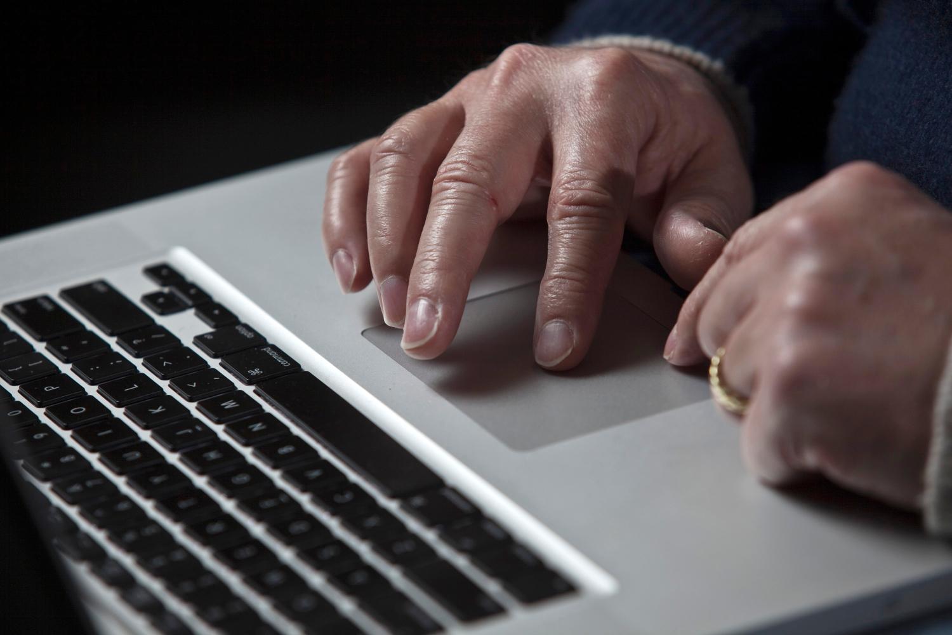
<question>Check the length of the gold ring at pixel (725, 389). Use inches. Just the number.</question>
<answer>0.8</answer>
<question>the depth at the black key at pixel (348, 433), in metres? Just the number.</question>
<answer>0.539</answer>
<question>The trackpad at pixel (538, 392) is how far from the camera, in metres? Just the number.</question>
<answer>0.566</answer>
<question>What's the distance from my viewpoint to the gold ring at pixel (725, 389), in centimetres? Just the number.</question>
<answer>53.8</answer>
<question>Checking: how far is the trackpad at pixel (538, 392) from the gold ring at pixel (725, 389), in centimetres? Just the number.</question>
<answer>6.6</answer>
